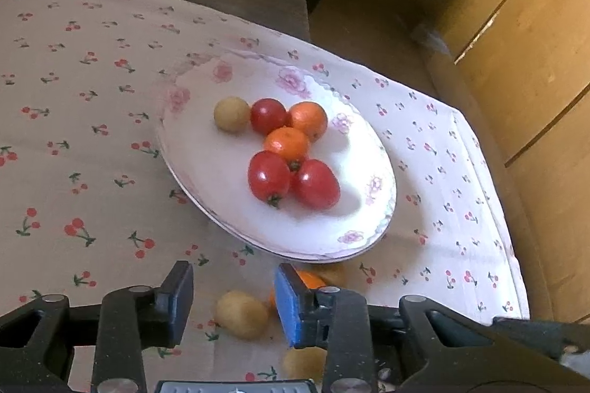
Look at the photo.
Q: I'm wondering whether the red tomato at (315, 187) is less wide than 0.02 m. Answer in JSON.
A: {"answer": false}
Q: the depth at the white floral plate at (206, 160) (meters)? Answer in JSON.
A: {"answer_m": 0.27}
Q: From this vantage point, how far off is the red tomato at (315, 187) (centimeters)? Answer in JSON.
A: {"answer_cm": 26}
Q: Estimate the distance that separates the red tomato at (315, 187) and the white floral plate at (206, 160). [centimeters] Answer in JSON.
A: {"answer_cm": 8}
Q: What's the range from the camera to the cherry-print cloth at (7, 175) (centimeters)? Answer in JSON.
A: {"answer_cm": 21}
